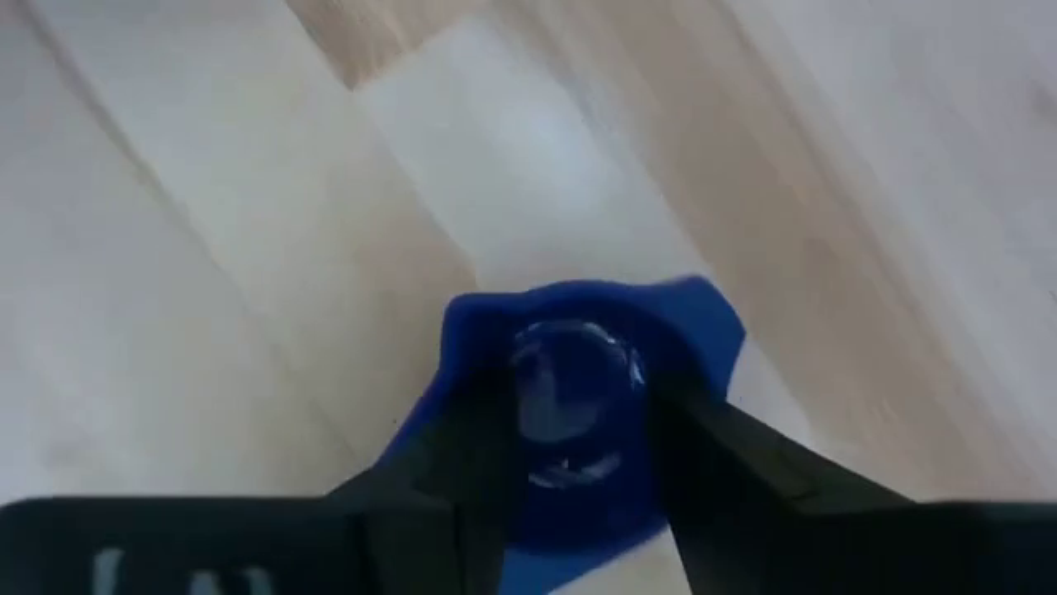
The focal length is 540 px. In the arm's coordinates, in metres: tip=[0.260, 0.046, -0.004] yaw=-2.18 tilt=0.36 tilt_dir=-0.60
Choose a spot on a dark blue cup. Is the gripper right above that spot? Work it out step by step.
Dark blue cup: at (577, 412)
Spot straight below the gripper: (587, 391)
Error right in the image ~ -0.002 m
Error up in the image ~ -0.002 m
Image right, in the arm's axes = (cos(yaw), sin(yaw)) = (cos(-2.18), sin(-2.18)) = (-0.572, -0.820)
Image up, in the arm's axes = (-sin(yaw), cos(yaw)) = (0.820, -0.572)
Move = error right * image right + error up * image up = -0.002 * (-0.572, -0.820) + (-0.002) * (0.820, -0.572) = (0.000, 0.003) m
Goal = tip + move = (0.260, 0.046) + (0.000, 0.003) = (0.260, 0.049) m
Distance to move = sqrt(0.000**2 + 0.003**2) = 0.003 m
Lined up (within 0.02 m)? 0.003 < 0.02, so yes
